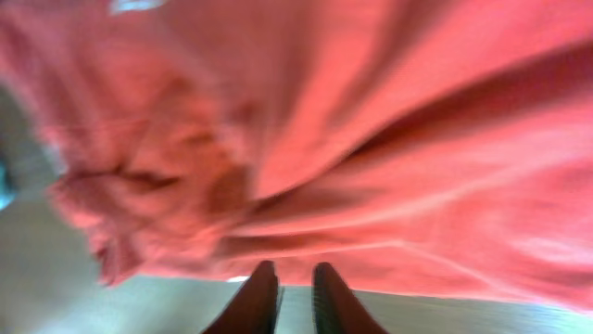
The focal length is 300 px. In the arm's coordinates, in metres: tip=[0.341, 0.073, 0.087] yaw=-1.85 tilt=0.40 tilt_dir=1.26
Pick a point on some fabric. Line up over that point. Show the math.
Fabric: pixel (353, 134)
Spot straight below the gripper: (353, 173)
Error right in the image ≈ -0.002 m
Error up in the image ≈ 0.023 m
Image right, in the arm's axes = (cos(yaw), sin(yaw)) = (cos(-1.85), sin(-1.85)) = (-0.276, -0.961)
Image up, in the arm's axes = (-sin(yaw), cos(yaw)) = (0.961, -0.276)
Move = error right · image right + error up · image up = -0.002 · (-0.276, -0.961) + 0.023 · (0.961, -0.276) = (0.023, -0.004) m
Target = tip + move = (0.341, 0.073) + (0.023, -0.004) = (0.364, 0.069) m
Distance to move = √(0.023² + (-0.004)²) = 0.023 m
Lined up before the move (within 0.02 m)? 0.023 ≥ 0.02, so no
